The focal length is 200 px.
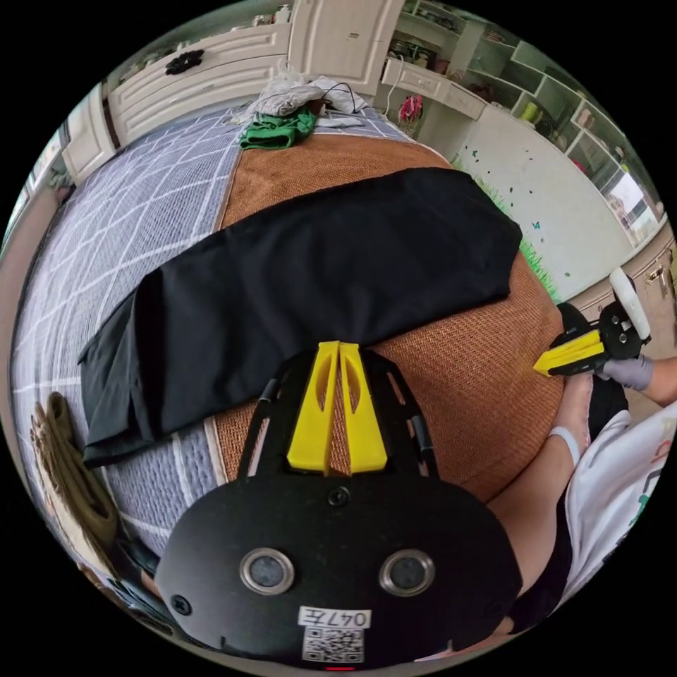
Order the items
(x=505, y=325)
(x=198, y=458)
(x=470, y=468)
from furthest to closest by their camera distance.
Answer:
(x=505, y=325), (x=470, y=468), (x=198, y=458)

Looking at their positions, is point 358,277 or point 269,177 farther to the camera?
point 269,177

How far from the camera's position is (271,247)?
268mm

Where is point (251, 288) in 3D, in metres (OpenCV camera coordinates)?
(-0.119, -0.075, 0.246)

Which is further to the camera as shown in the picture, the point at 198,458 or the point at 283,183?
the point at 283,183

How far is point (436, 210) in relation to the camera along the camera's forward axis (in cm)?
34.9

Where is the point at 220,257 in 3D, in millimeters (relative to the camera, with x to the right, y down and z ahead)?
(-178, -129, 249)

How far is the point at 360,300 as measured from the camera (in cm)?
26.1

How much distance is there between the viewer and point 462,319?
28.4 centimetres

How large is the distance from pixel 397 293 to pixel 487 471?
30.4 cm

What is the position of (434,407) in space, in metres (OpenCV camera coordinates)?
(0.125, 0.084, 0.238)

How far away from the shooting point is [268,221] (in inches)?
11.01

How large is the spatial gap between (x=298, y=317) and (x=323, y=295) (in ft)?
0.149

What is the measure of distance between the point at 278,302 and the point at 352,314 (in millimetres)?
96

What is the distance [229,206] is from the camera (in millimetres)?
306

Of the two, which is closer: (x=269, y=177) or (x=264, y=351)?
(x=264, y=351)

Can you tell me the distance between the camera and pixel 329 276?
0.266 m

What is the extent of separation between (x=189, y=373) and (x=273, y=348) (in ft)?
0.367

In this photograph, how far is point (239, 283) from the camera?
24.4 centimetres

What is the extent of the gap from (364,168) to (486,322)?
479mm

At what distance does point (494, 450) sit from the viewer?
22.3 cm

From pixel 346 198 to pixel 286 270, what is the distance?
0.203m

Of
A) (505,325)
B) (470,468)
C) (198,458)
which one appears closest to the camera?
(198,458)
